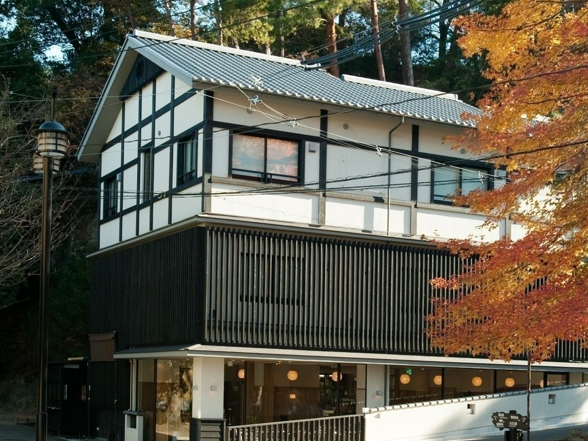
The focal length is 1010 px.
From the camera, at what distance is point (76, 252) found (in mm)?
43405

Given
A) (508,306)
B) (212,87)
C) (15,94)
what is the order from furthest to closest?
(15,94), (212,87), (508,306)

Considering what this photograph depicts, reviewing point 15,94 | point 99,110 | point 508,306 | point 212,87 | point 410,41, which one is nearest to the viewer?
point 508,306

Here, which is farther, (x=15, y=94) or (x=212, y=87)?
(x=15, y=94)

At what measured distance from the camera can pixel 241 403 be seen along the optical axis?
93.6 ft

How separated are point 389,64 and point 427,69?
2.42 m

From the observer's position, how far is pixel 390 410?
26.8m

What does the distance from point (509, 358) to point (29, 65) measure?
3065cm

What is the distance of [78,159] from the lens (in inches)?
1484

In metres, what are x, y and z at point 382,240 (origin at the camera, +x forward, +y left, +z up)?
(29.24, -2.58, -0.57)

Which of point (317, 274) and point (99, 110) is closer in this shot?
point (317, 274)

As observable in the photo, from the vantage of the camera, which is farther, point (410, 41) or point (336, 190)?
point (410, 41)

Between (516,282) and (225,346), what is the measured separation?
1093 centimetres

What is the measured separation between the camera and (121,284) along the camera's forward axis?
107ft

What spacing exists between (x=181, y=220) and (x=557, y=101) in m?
13.3

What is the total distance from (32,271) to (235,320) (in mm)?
18868

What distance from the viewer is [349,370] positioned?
2973 centimetres

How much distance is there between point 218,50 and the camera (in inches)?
1249

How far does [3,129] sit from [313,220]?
28.2 feet

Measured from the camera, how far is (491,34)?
1916 cm

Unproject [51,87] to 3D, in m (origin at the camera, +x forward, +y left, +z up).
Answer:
(42.14, 9.95, 5.47)

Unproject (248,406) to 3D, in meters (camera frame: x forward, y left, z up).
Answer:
(28.72, 1.27, -5.25)

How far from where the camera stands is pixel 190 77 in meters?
26.9
